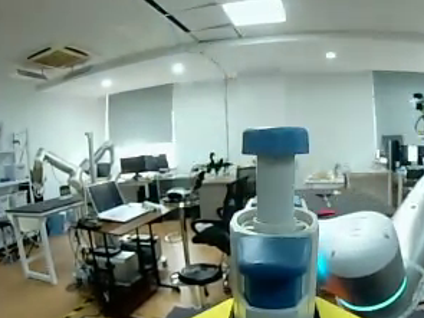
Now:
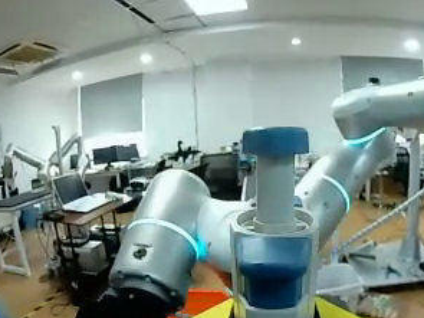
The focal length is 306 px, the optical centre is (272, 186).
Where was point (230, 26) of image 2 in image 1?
[266, 38]
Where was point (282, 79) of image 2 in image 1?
[315, 93]
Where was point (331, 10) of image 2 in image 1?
[367, 24]
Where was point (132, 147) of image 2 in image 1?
[162, 157]
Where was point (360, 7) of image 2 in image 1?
[395, 22]
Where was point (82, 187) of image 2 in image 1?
[118, 196]
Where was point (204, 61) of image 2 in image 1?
[237, 73]
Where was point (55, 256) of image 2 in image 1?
[83, 265]
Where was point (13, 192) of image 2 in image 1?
[39, 197]
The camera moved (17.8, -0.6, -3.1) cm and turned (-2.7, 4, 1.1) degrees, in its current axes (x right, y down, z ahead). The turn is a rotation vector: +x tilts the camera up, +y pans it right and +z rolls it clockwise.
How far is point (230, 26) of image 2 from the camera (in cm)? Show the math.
Same point in image 1: (266, 38)
Lens distortion: too large to triangulate
Depth by eye ≈ 344.3 cm
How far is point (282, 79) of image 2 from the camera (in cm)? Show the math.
Same point in image 1: (315, 93)
Lens distortion: too large to triangulate
Depth by eye ≈ 509.8 cm
